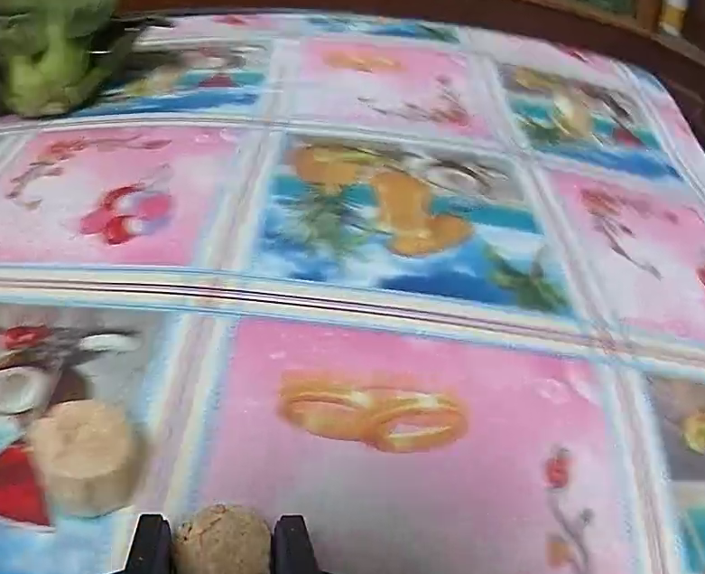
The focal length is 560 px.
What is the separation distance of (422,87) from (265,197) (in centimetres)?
17.9

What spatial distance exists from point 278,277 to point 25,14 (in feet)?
0.78

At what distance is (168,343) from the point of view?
16.5 centimetres

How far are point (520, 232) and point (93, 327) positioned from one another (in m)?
0.18

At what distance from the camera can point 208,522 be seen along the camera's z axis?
10.7cm

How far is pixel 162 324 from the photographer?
17.1 centimetres

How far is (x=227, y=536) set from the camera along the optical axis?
0.345ft

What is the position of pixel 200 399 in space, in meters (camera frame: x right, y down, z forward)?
(-0.042, 0.032, 0.150)

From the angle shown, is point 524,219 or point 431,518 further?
point 524,219

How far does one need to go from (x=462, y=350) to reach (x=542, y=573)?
0.249 feet

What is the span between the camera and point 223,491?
13.0 centimetres

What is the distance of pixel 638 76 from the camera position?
1.401 ft

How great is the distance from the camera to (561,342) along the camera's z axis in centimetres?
18.9

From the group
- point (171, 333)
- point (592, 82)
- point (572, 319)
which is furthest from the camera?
point (592, 82)

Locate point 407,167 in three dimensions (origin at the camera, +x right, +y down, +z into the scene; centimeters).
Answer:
(2.8, -5.9, 27.0)

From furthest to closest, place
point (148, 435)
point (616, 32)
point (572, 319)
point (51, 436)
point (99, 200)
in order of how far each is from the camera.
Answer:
point (616, 32), point (99, 200), point (572, 319), point (148, 435), point (51, 436)

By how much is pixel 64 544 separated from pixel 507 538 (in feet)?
0.37

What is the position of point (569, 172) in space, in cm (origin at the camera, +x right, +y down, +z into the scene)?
(12.6, -6.8, 29.9)

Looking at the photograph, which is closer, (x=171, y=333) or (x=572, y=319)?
(x=171, y=333)

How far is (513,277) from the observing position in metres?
0.21

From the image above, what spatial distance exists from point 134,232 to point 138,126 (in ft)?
0.36

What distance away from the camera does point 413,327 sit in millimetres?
184

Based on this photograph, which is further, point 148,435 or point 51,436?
point 148,435
